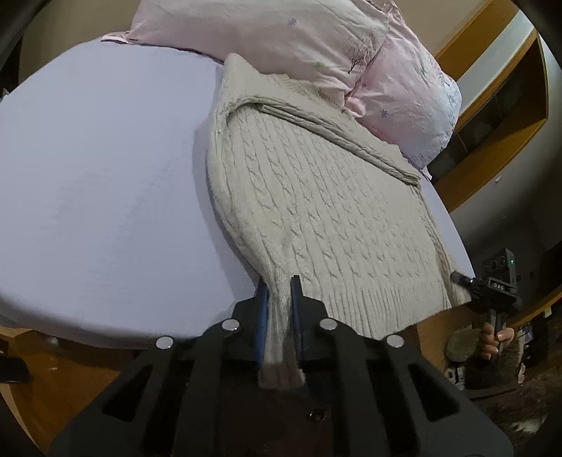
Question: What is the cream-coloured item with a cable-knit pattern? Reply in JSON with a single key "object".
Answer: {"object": "sweater"}

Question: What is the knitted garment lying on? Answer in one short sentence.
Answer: The knitted garment is lying on a bed with a pale lavender sheet.

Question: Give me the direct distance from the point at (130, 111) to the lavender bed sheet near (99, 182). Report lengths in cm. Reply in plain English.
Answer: About 9.5 centimeters apart.

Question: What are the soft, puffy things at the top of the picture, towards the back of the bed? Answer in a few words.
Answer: Pale pink pillows

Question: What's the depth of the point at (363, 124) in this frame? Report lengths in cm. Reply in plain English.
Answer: Its depth is about 52.7 centimeters.

